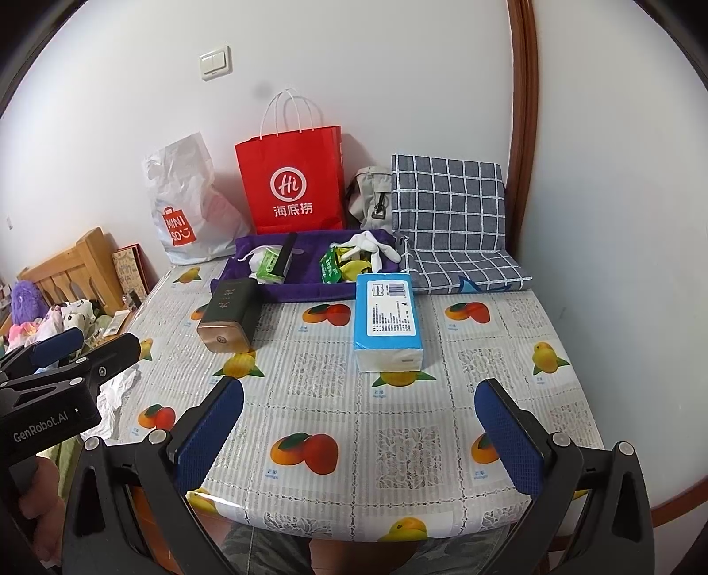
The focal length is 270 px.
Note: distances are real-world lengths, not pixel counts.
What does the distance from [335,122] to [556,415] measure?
751 millimetres

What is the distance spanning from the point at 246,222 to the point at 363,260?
36.4 centimetres

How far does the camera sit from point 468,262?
53.8cm

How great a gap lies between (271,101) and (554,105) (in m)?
0.703

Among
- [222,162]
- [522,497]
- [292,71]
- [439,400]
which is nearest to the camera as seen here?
[522,497]

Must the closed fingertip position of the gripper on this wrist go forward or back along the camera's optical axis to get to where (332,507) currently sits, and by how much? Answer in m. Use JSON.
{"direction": "forward", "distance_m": 0.105}

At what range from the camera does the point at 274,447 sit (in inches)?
11.42

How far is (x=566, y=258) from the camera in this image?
500mm

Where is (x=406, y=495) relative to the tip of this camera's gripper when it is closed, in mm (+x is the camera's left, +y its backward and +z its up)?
(-50, -112, -177)

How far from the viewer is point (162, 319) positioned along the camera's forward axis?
1.544ft

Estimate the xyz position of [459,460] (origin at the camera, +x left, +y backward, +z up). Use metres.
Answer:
(-0.117, -0.266, -0.188)

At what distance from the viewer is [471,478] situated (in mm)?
247

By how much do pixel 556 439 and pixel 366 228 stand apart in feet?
2.022

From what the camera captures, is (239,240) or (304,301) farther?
(239,240)

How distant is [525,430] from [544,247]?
2.297 ft

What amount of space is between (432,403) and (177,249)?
0.666 metres

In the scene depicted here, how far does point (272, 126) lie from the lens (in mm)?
567

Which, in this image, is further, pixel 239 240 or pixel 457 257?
pixel 239 240

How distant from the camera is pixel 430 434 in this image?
296 mm

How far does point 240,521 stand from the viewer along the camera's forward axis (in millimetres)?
212

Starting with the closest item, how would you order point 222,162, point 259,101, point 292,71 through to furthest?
point 292,71
point 259,101
point 222,162

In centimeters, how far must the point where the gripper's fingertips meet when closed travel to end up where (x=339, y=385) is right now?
24.4

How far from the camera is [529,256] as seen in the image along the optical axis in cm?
66.7

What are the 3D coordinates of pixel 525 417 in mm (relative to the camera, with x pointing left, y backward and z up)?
(-56, -74, -39)

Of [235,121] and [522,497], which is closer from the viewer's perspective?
[522,497]

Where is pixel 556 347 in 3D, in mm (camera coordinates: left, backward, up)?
(-336, -373, -79)

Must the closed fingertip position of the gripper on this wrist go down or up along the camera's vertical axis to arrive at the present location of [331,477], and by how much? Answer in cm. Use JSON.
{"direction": "down", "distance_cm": 16.4}
